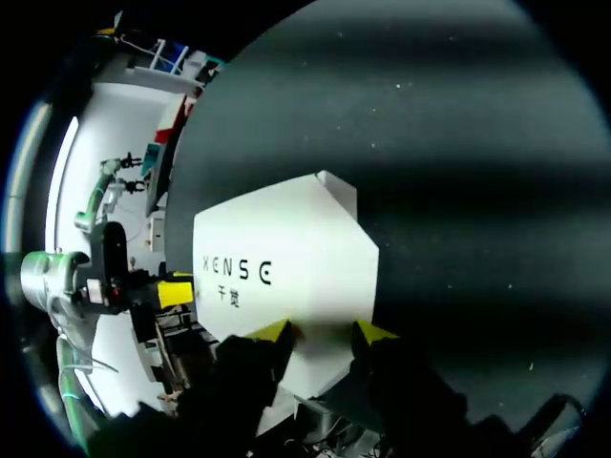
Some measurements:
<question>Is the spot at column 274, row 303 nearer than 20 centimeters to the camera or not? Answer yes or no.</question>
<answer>Yes</answer>
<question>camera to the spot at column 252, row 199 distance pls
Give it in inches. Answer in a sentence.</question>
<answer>The camera sees the spot at column 252, row 199 at a depth of 5.3 inches.</answer>
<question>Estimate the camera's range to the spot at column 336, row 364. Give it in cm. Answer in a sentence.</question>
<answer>Measured from the camera, the spot at column 336, row 364 is 10.8 centimeters away.</answer>
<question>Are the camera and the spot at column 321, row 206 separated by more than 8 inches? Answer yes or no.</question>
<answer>No</answer>
